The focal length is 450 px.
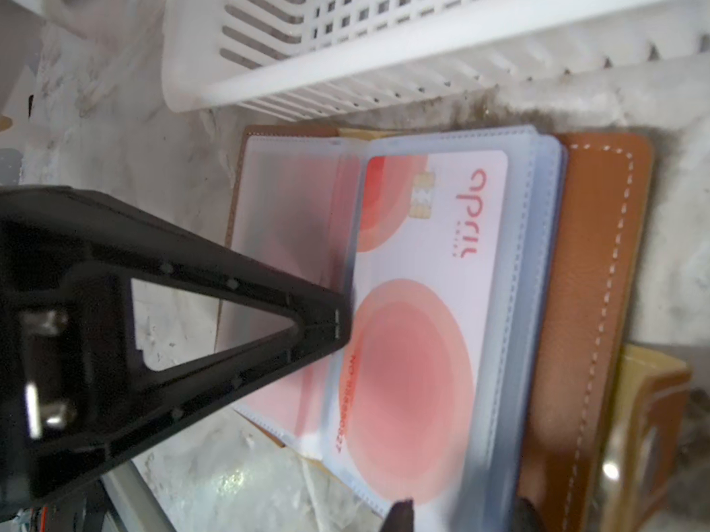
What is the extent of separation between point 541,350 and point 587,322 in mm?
12

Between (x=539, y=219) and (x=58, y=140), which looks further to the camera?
(x=58, y=140)

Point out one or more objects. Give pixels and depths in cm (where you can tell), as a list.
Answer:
- clear sleeve (279,161)
- card holder (593,300): 8.6 cm

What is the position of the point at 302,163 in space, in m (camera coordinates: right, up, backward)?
(-0.016, 0.033, -0.165)

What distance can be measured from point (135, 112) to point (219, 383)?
231 mm

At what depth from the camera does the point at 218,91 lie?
13.7 cm

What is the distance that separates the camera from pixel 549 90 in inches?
4.14

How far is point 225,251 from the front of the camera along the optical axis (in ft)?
0.42

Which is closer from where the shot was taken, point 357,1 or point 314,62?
point 314,62

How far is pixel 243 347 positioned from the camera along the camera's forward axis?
13.9 centimetres

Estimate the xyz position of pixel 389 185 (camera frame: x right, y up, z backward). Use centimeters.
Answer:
(1.1, 2.1, -12.9)

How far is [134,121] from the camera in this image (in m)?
0.31

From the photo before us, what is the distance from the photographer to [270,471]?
7.04 inches

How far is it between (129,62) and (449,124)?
0.27 meters

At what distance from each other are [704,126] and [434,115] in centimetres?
7.3

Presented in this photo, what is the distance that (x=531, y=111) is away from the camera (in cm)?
10.9

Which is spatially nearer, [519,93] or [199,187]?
[519,93]

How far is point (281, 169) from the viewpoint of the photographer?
0.17 metres
